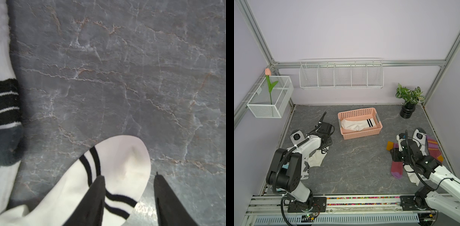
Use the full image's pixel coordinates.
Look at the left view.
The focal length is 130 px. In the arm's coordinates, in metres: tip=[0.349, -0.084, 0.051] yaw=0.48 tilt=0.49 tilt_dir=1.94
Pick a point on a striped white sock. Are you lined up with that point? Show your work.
Striped white sock: at (121, 160)
Where the gripper would land: (125, 163)
Error right in the image ≈ -0.004 m
Error up in the image ≈ 0.003 m
Image right, in the arm's axes = (cos(yaw), sin(yaw)) = (cos(0.48), sin(0.48)) = (0.887, 0.462)
Image up, in the arm's axes = (-sin(yaw), cos(yaw)) = (-0.462, 0.887)
Move = error right * image right + error up * image up = -0.004 * (0.887, 0.462) + 0.003 * (-0.462, 0.887) = (-0.005, 0.001) m
Goal = tip + move = (0.349, -0.084) + (-0.005, 0.001) = (0.344, -0.083) m
Distance to move = sqrt((-0.005)^2 + 0.001^2) = 0.005 m
Lined up (within 0.02 m)? 0.005 < 0.02, so yes
